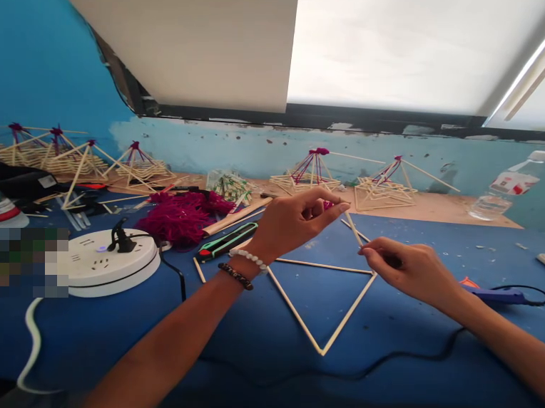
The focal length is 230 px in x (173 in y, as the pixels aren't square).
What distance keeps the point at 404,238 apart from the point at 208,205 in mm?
450

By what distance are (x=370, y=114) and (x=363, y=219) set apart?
0.404m

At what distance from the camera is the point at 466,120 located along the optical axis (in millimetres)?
673

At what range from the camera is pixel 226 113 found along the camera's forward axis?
694 mm

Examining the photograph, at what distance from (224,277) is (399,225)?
45.8 cm

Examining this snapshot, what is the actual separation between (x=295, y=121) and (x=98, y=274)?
0.667 meters

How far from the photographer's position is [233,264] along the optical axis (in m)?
0.266

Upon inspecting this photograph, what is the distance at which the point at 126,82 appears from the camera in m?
0.661

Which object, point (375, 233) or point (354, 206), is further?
point (354, 206)

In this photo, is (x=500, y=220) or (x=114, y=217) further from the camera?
(x=500, y=220)

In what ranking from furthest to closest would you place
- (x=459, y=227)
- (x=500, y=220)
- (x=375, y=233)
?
(x=500, y=220)
(x=459, y=227)
(x=375, y=233)

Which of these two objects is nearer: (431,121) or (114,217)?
(114,217)

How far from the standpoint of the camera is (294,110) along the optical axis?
66.9cm

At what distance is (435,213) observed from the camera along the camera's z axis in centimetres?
62.1

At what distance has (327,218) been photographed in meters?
0.267

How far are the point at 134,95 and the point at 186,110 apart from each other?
0.149 metres

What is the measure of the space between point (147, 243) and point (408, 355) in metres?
0.401

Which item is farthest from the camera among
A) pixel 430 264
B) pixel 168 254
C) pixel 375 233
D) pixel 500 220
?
pixel 500 220

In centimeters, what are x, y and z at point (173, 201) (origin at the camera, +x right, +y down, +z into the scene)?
(-18.9, -0.4, 43.6)

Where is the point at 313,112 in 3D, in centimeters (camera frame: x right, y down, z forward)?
(11.8, -34.2, 67.0)

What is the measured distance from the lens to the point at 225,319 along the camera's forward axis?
27.6 cm

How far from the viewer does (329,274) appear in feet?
1.199

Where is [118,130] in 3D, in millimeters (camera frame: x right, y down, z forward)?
(-506, -317, 774)
